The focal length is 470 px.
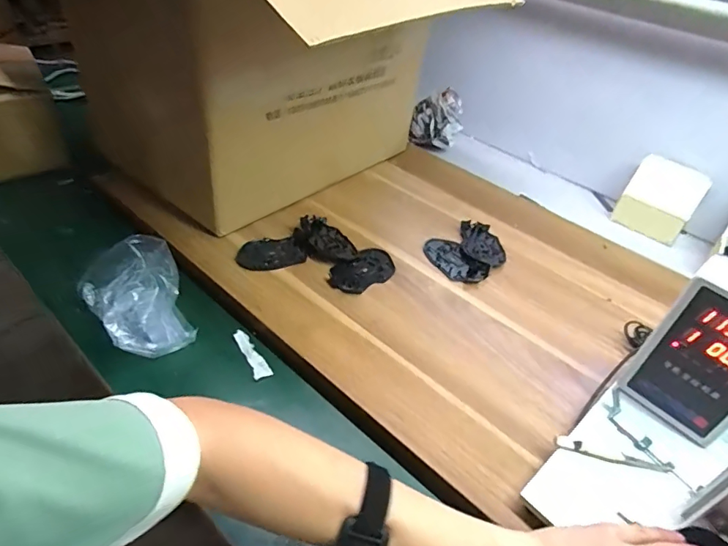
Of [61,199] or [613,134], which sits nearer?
[61,199]

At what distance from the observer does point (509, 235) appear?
848 millimetres

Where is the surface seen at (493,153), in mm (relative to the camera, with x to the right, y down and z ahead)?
(307, -284, 1128)

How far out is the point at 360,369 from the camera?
0.58 metres

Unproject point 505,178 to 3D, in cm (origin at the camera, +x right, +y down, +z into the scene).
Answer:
(33.5, -22.3, 112.2)

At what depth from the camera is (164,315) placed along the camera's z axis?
608 millimetres

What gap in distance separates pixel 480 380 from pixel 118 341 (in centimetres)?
44.0

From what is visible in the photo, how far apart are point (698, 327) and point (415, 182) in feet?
1.95

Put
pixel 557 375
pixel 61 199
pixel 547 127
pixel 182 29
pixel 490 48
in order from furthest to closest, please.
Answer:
pixel 547 127 > pixel 490 48 > pixel 61 199 > pixel 182 29 > pixel 557 375

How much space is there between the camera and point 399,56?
83.6 cm

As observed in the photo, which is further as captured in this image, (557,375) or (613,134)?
(613,134)

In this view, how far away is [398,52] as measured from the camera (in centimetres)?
82.5

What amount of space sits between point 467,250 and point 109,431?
60.9 centimetres

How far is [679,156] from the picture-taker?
1043 mm

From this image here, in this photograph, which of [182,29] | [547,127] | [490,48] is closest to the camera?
[182,29]

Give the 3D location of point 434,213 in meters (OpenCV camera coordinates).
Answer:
(0.129, -0.108, 0.866)

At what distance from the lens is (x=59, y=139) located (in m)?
0.81

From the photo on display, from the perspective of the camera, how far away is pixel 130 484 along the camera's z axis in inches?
11.06

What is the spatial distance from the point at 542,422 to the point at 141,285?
0.52 metres

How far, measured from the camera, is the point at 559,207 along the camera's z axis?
1057mm

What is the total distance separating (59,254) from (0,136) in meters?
0.22

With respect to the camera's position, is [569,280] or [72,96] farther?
[72,96]

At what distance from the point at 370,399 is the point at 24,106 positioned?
71.1 centimetres
